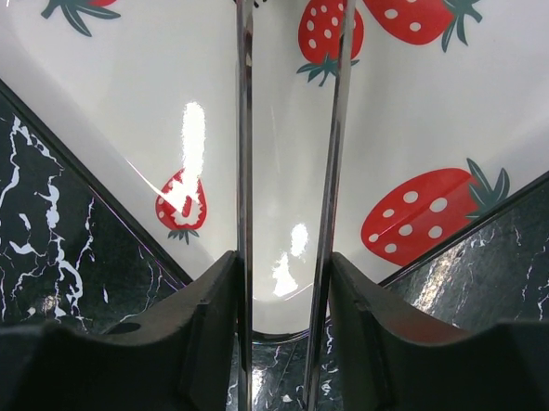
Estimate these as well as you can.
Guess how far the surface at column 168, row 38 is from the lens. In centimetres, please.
approx. 18.9 centimeters
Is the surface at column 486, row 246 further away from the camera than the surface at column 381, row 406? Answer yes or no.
yes
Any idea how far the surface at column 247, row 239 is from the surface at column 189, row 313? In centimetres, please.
approx. 13.0 centimeters
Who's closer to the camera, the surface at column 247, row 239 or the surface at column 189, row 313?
the surface at column 189, row 313
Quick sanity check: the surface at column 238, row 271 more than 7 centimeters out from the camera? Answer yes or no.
yes
